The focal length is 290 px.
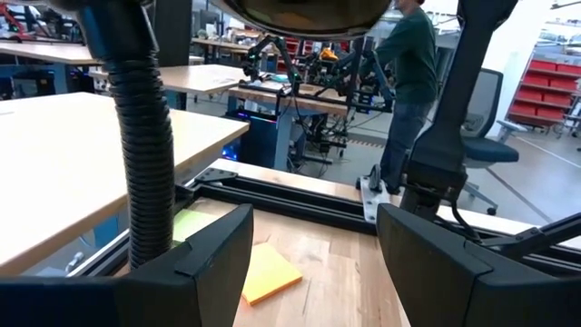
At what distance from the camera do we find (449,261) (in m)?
0.066

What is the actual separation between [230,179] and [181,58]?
8.014ft

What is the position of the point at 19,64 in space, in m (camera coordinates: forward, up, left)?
(2.553, 0.884, 2.391)

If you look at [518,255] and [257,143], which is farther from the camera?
[257,143]

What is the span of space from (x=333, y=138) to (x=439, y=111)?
9.936ft

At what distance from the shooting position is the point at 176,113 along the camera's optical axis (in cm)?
110.9

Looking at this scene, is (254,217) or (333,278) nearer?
(333,278)

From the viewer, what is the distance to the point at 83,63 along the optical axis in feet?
6.639

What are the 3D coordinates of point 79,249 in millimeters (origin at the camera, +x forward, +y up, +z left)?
(429, -123, 314)

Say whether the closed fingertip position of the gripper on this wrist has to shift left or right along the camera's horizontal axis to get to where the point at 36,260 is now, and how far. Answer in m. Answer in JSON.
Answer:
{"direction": "left", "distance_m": 0.337}

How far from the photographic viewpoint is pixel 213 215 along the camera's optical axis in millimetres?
452

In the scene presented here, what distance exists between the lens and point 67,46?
2569 mm

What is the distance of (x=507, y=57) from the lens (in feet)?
13.112

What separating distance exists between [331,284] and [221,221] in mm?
304

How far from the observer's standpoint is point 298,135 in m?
2.258

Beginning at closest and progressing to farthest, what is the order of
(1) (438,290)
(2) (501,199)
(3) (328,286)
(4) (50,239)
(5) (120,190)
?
(1) (438,290)
(3) (328,286)
(4) (50,239)
(5) (120,190)
(2) (501,199)

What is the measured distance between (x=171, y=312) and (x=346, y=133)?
11.319ft

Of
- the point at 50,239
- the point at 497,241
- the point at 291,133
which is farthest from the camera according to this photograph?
the point at 291,133

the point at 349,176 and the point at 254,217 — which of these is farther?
the point at 349,176

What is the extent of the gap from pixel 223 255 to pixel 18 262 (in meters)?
0.433

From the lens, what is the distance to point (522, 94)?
4613 millimetres

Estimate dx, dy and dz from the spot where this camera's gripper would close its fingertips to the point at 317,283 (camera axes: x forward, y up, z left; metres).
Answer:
(0.242, -0.122, -0.020)

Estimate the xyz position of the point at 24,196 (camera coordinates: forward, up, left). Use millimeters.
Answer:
(467, -49, 429)

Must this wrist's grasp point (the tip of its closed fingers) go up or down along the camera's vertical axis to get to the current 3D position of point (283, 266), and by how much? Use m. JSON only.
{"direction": "down", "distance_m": 0.106}

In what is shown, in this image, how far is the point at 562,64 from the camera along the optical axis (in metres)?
4.343

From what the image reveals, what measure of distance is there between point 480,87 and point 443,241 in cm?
291.4

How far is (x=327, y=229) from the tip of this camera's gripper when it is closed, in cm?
36.6
